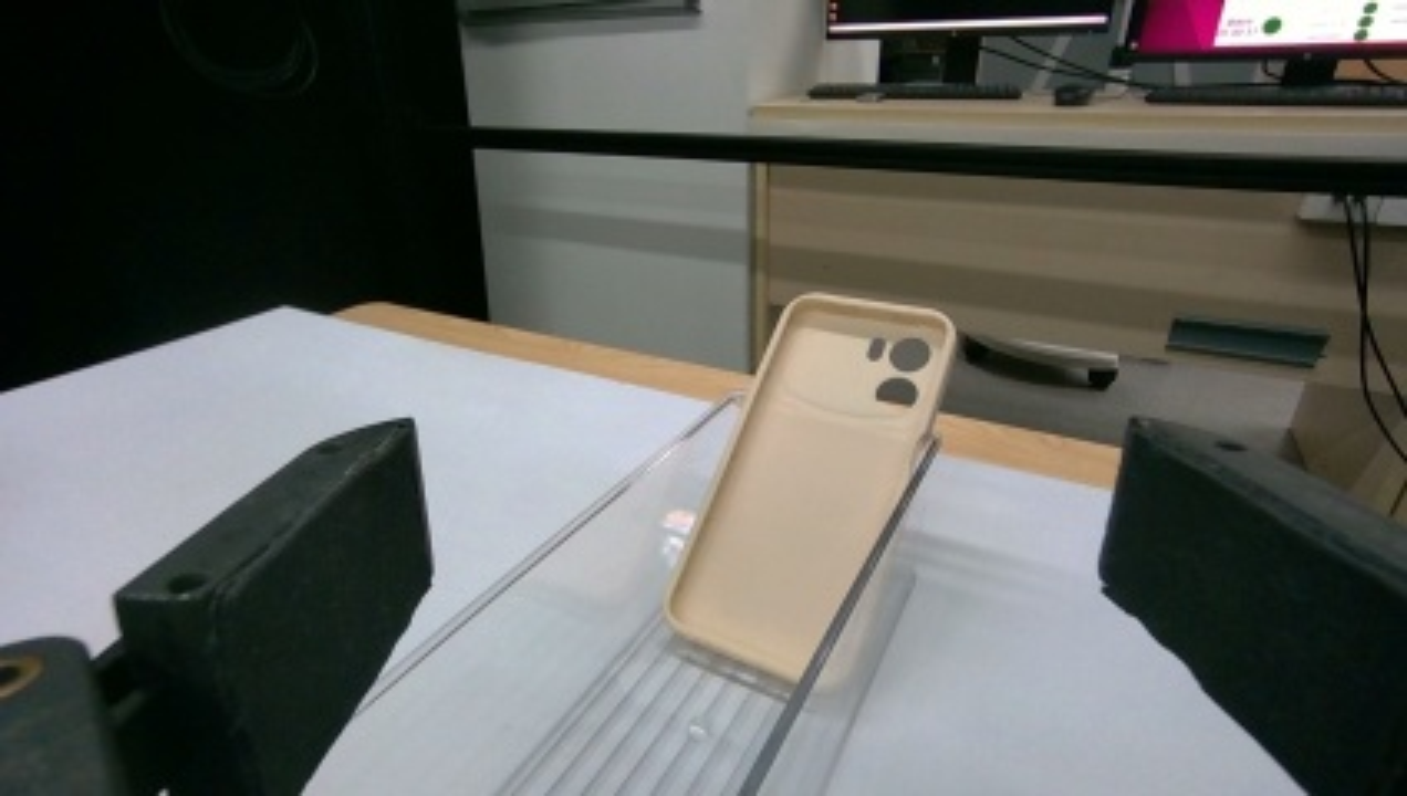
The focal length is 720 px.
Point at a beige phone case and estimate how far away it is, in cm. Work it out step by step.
Location: (834, 432)
Opposite edges: (740, 657), (883, 307)
Apparent size = √((883 - 740)² + (657 - 307)²) = 378 px
Actual size ≈ 16.5 cm
Depth = focal length × actual size / apparent size = 720 × 16.5 / 378 = 31.4 cm
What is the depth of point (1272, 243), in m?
1.137
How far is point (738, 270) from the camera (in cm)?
161.2
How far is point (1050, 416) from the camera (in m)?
1.791
